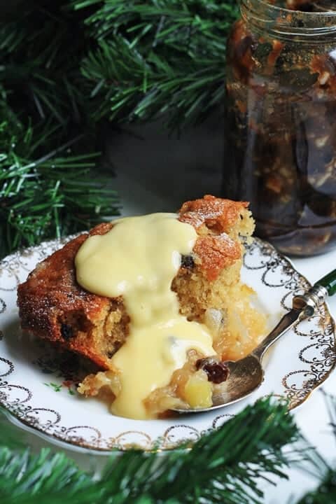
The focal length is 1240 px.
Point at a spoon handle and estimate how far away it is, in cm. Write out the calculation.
Pixel: (299, 310)
Edge pixels: (254, 355), (335, 275)
Size in the image = sqrt((335 - 254)**2 + (355 - 275)**2) = 114 px
Actual size ~ 5.7 cm
Distance = focal length * actual size / size in the image = 1240 * 5.7 / 114 = 62.0 cm
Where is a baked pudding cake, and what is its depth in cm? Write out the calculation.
Pixel: (150, 304)
Edge pixels: (24, 330), (238, 277)
Size in the image = sqrt((238 - 24)**2 + (330 - 277)**2) = 220 px
Actual size ~ 10.5 cm
Distance = focal length * actual size / size in the image = 1240 * 10.5 / 220 = 59.2 cm
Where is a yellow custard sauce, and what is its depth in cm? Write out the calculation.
Pixel: (145, 301)
Edge pixels: (135, 217), (149, 416)
Size in the image = sqrt((149 - 135)**2 + (416 - 217)**2) = 199 px
Actual size ~ 9.5 cm
Distance = focal length * actual size / size in the image = 1240 * 9.5 / 199 = 59.2 cm
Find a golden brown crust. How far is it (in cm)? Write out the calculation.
Pixel: (110, 316)
Edge pixels: (24, 328), (250, 229)
Size in the image = sqrt((250 - 24)**2 + (328 - 229)**2) = 247 px
Actual size ~ 11.9 cm
Distance = focal length * actual size / size in the image = 1240 * 11.9 / 247 = 59.7 cm
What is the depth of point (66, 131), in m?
0.766
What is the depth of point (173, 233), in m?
0.600
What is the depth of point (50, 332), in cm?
58.3
